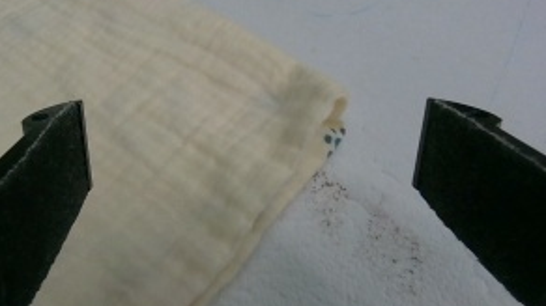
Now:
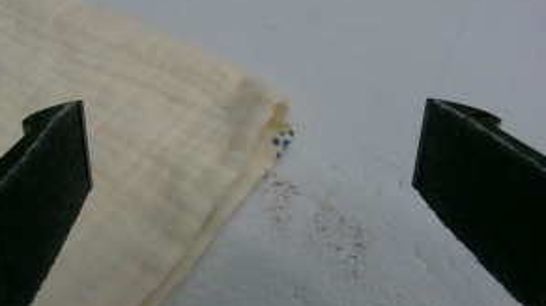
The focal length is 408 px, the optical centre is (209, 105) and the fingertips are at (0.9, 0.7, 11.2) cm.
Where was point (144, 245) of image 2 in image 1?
[189, 241]
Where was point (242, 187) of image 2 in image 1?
[294, 186]
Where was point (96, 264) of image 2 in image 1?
[136, 258]
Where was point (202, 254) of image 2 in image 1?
[250, 256]
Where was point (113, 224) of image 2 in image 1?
[153, 215]
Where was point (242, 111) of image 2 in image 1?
[296, 103]
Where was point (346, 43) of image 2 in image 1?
[399, 40]
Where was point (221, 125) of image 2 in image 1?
[272, 117]
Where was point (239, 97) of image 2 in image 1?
[292, 87]
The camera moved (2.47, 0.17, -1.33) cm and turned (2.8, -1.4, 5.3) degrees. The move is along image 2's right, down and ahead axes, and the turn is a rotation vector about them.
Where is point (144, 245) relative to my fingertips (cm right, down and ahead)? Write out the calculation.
Same point in image 1: (189, 241)
Lens distortion: small
Corrected for the turn = (189, 241) rotated by (-2.8, 1.4, -5.3) degrees = (212, 264)
Parallax in x = 212 − 144 = 68 px
Pixels from centre = 212 − 209 = 3 px
Depth = (focal length × move right − pixels from centre × move ahead) / parallax = (408 × 2.47 − 3 × (-1.33)) / 68 = (1007.76 − (-3.99)) / 68 = 1011.75 / 68 = 14.9 cm
Right of the camera = (x − centre x) × depth / focal length = (144 − 209) × 14.9 / 408 = -2.4 cm
Down from the camera = (y − centre y) × depth / focal length = (245 − 105) × 14.9 / 408 = 5.1 cm
Offset = (right, down, depth) − fingertips = (-2.4, 5.1, 14.9) − (0.9, 0.7, 11.2) = (-3.3, 4.4, 3.7) cm
Between the fingers? no
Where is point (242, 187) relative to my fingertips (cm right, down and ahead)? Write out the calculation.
Same point in image 1: (294, 186)
Lens distortion: small
Corrected for the turn = (294, 186) rotated by (-2.8, 1.4, -5.3) degrees = (314, 199)
Parallax in x = 314 − 242 = 72 px
Pixels from centre = 314 − 209 = 105 px
Depth = (focal length × move right − pixels from centre × move ahead) / parallax = (408 × 2.47 − 105 × (-1.33)) / 72 = (1007.76 − (-139.65)) / 72 = 1147.41 / 72 = 15.9 cm
Right of the camera = (x − centre x) × depth / focal length = (242 − 209) × 15.9 / 408 = 1.3 cm
Down from the camera = (y − centre y) × depth / focal length = (187 − 105) × 15.9 / 408 = 3.2 cm
Offset = (right, down, depth) − fingertips = (1.3, 3.2, 15.9) − (0.9, 0.7, 11.2) = (0.4, 2.5, 4.7) cm
Between the fingers? no
